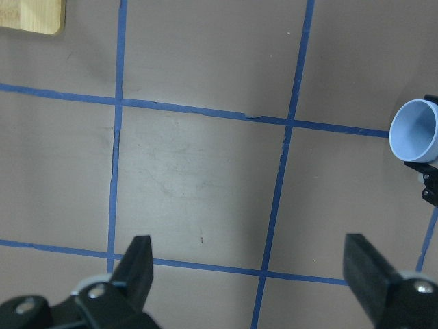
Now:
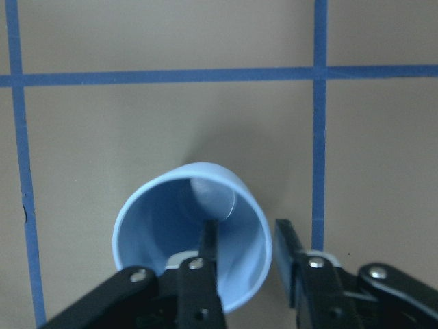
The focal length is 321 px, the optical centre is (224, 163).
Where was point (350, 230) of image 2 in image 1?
[323, 41]
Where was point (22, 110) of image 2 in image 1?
out of view
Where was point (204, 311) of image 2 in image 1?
on the gripper
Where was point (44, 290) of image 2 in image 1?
[126, 55]
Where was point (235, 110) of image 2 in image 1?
out of view
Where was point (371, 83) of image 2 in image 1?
out of view
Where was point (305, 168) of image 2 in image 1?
out of view
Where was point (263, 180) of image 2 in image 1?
out of view
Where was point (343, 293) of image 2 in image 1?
on the gripper
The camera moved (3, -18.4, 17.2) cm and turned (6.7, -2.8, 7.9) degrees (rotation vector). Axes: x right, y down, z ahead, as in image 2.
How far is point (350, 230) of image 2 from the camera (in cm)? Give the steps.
In image 1: (323, 41)
Lens distortion: small
Without the rotation = (323, 41) rotated by (-6.7, 2.8, -7.9) degrees = (321, 68)
Shift in y = 68 - 230 = -162 px
Pixels from centre = 68 - 163 = -95 px
Depth = (focal length · move down - pixels from centre · move ahead) / shift = (321 · (-18.4) - (-95) · 17.2) / (-162) = (-5906.4 - (-1634)) / (-162) = -4272.4 / (-162) = 26.4 cm
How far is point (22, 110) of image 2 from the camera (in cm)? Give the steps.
In image 1: out of view, so can't triangulate
Estimated depth ≈ 25.7 cm
